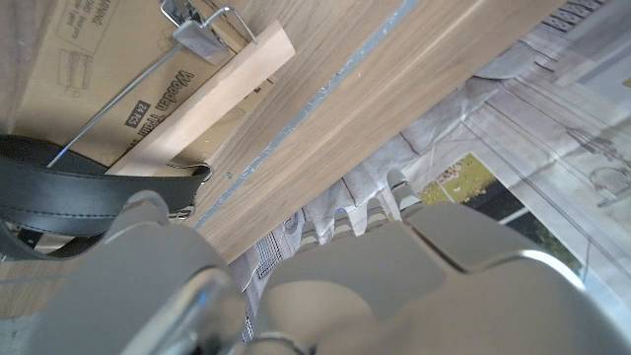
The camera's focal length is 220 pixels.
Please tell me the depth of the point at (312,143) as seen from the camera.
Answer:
The point at (312,143) has a depth from the camera of 17.6 in.
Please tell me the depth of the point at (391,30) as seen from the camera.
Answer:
The point at (391,30) has a depth from the camera of 12.2 in.
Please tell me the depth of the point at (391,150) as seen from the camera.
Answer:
The point at (391,150) has a depth from the camera of 21.5 in.
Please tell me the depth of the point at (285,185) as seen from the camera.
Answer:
The point at (285,185) has a depth from the camera of 21.1 in.
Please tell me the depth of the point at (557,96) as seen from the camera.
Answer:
The point at (557,96) has a depth from the camera of 14.4 in.
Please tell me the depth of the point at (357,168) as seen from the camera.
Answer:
The point at (357,168) has a depth from the camera of 23.5 in.
